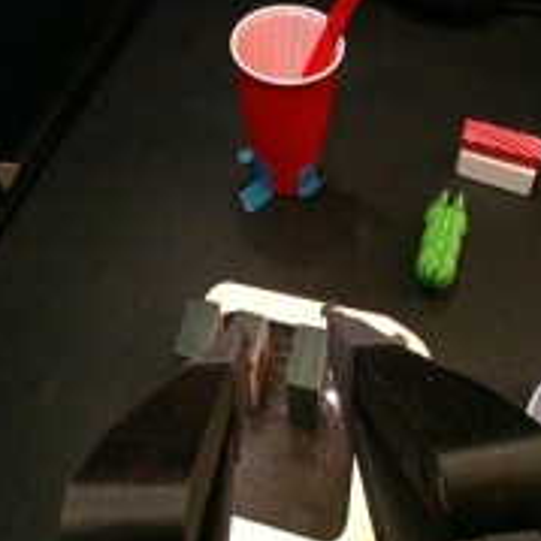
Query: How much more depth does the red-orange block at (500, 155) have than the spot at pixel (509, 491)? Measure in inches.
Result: Roughly 15.2 in
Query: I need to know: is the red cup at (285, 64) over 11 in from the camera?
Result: Yes
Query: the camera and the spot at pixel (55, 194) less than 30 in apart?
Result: Yes
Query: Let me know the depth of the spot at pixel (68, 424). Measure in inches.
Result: Roughly 14.7 in
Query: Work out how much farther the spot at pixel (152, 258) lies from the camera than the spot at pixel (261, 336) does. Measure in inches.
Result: Roughly 5.1 in
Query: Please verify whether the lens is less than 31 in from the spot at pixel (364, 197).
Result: Yes
